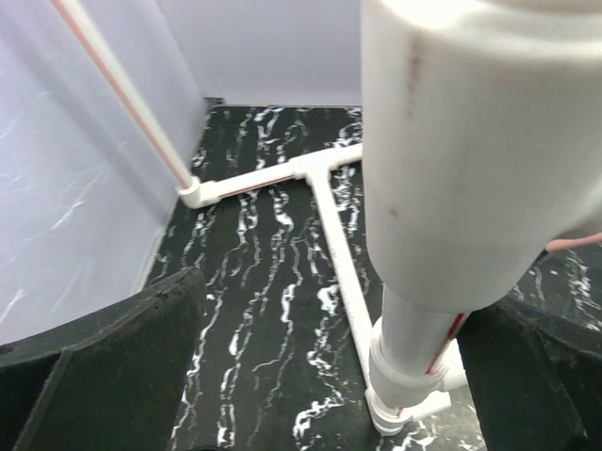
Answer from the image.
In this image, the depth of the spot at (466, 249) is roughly 7cm.
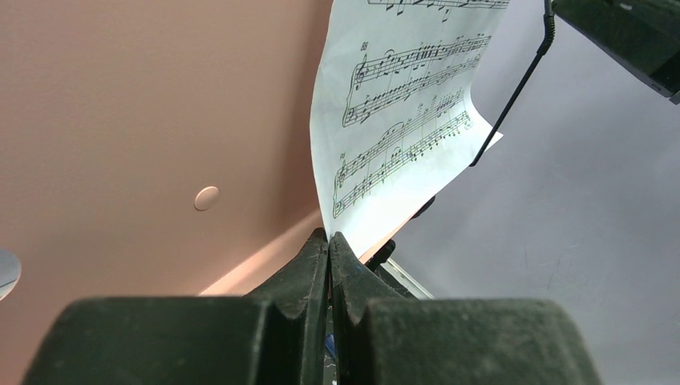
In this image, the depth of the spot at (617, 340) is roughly 52cm.
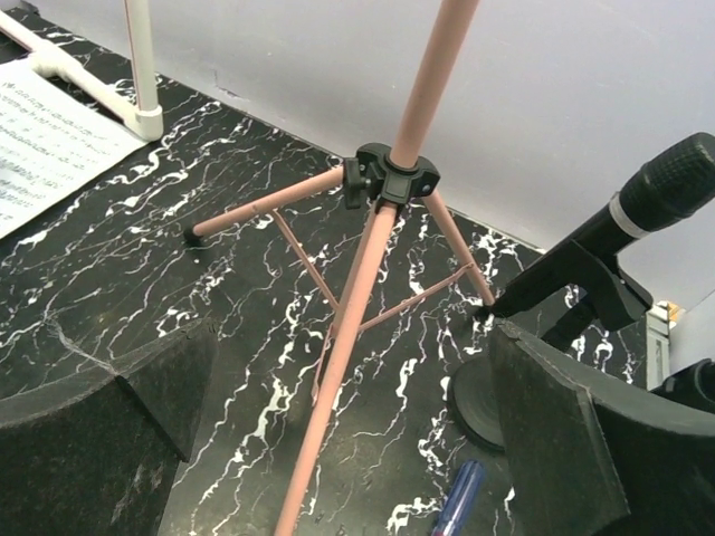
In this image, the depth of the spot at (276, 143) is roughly 74cm.
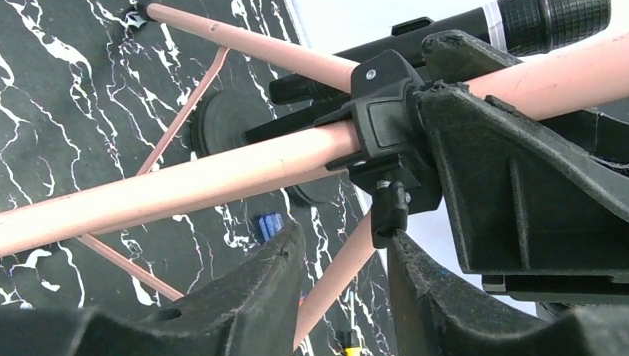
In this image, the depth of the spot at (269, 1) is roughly 56cm.
